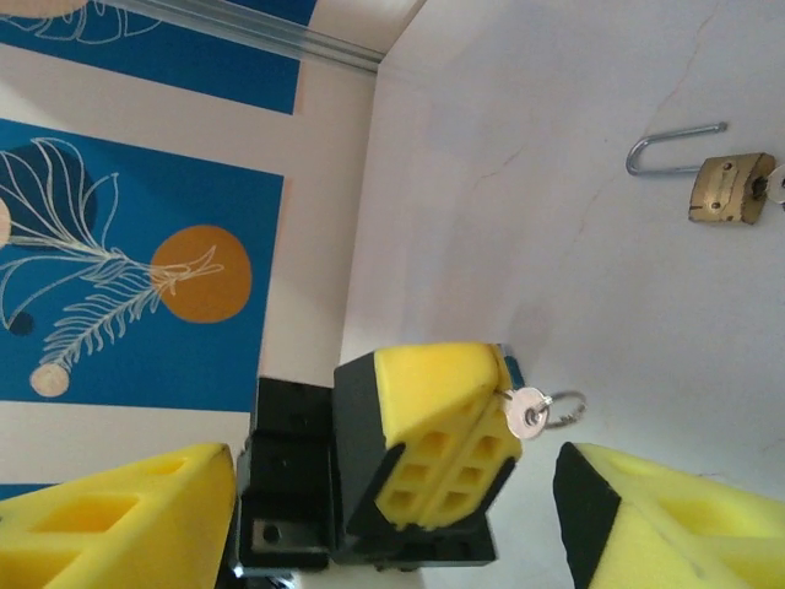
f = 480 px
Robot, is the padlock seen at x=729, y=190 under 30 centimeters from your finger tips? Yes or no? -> Yes.
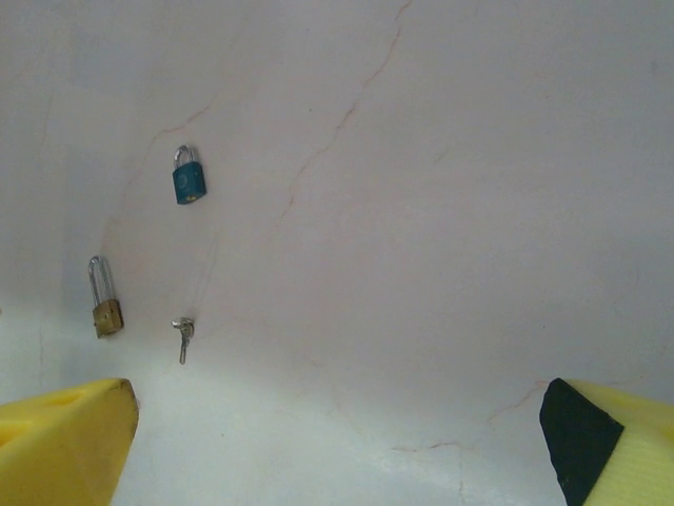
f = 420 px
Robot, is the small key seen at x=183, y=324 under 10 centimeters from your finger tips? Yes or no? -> No.
